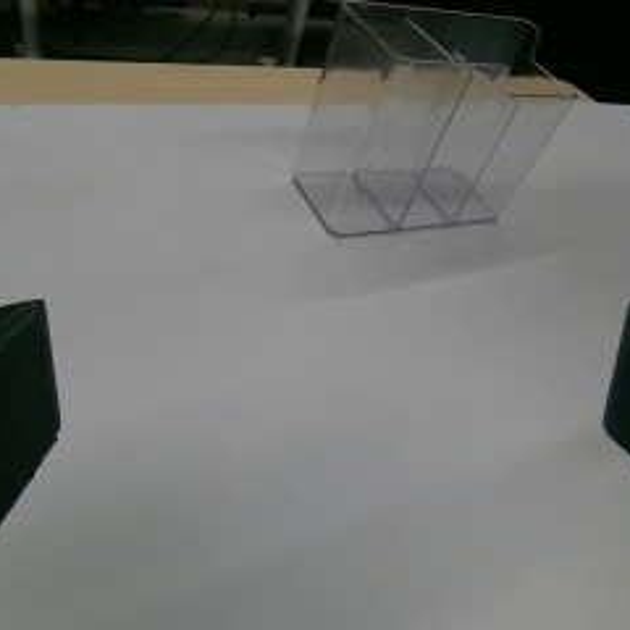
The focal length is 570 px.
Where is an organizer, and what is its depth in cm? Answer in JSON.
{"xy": [439, 103], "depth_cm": 27.1}
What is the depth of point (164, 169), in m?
0.318
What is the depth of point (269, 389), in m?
0.232
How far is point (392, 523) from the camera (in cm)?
20.5
